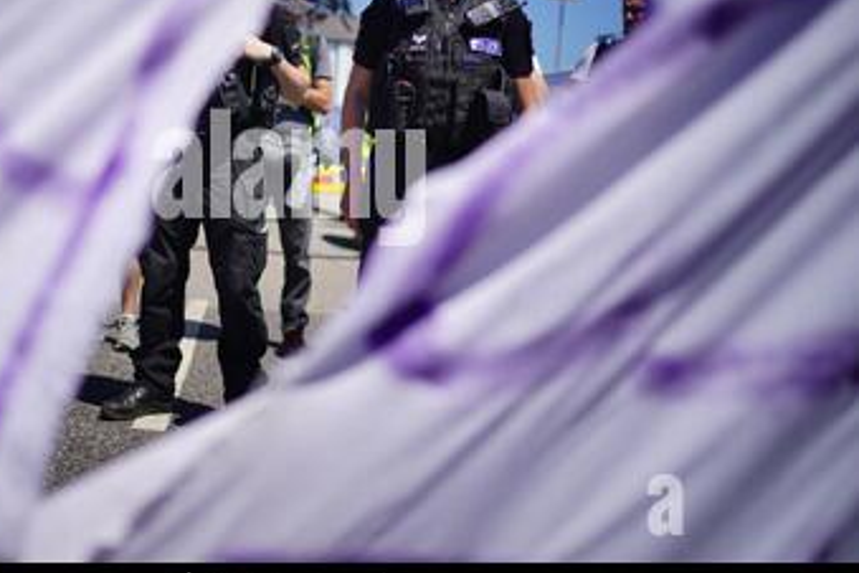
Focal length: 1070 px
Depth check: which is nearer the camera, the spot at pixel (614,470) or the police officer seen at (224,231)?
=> spot at pixel (614,470)
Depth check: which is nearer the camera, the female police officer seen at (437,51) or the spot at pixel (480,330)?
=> spot at pixel (480,330)
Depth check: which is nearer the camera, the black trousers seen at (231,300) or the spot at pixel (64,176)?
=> spot at pixel (64,176)
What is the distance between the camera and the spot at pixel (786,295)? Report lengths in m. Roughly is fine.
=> 1.9
